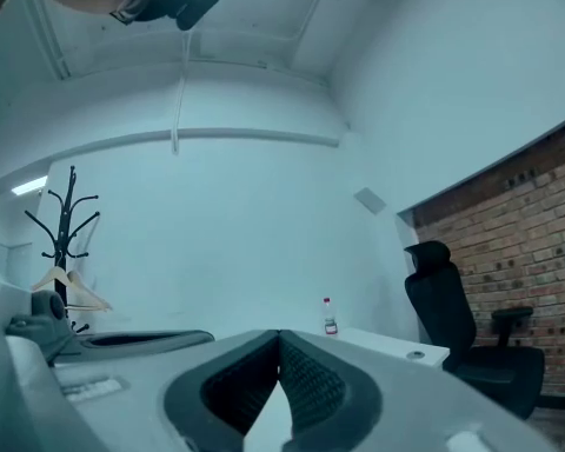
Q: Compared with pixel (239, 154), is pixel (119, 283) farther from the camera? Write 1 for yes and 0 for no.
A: 0
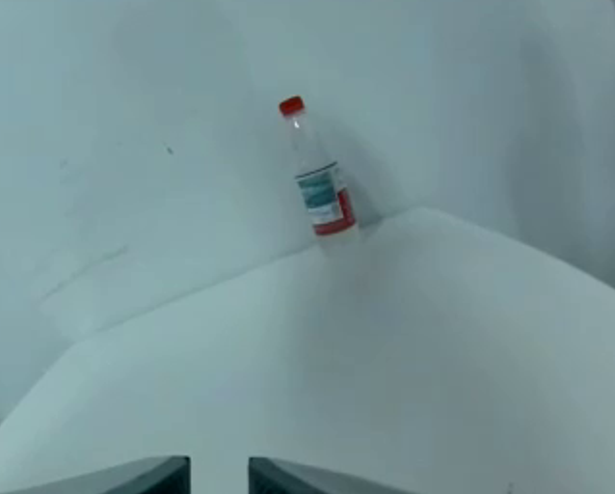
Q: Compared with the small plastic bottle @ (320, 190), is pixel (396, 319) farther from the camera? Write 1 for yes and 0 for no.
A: 0
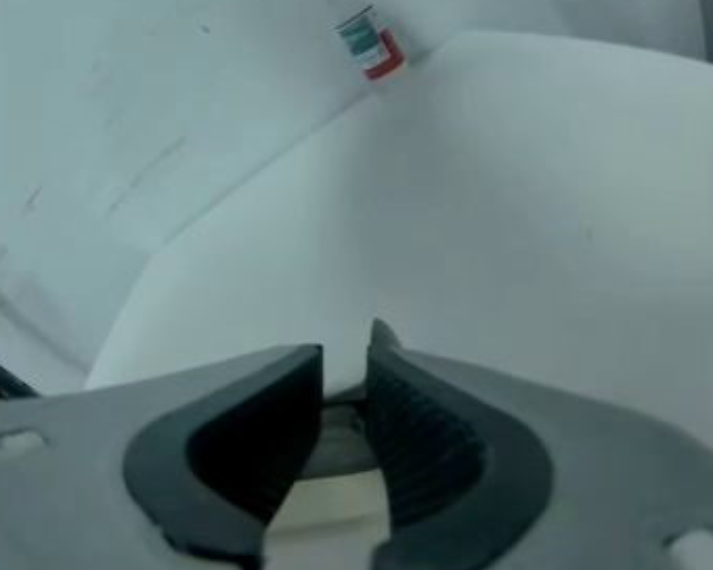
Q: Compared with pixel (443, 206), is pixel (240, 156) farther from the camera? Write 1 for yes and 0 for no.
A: 1
